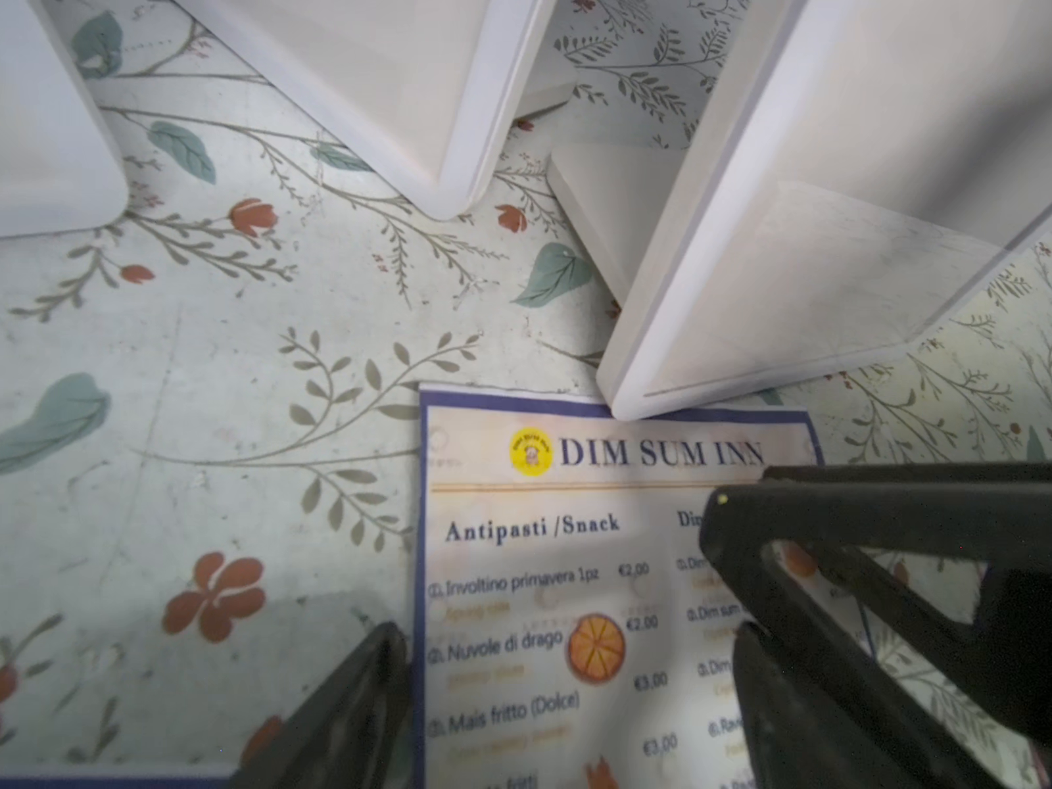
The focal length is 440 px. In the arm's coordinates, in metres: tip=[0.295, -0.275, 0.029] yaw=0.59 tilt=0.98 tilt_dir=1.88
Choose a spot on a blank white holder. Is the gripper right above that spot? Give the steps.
Blank white holder: pixel (905, 129)
Going straight down, the gripper lands at: (540, 641)
Error right in the picture ≈ 0.048 m
Error up in the picture ≈ 0.089 m
Picture right, in the arm's axes = (cos(yaw), sin(yaw)) = (cos(0.59), sin(0.59)) = (0.831, 0.556)
Picture up, in the arm's axes = (-sin(yaw), cos(yaw)) = (-0.556, 0.831)
Move = error right * picture right + error up * picture up = 0.048 * (0.831, 0.556) + 0.089 * (-0.556, 0.831) = (-0.010, 0.101) m
Goal = tip + move = (0.295, -0.275) + (-0.010, 0.101) = (0.285, -0.174) m
Distance to move = sqrt((-0.010)^2 + 0.101^2) = 0.101 m
Lined up (within 0.02 m)? 0.101 >= 0.02, so no
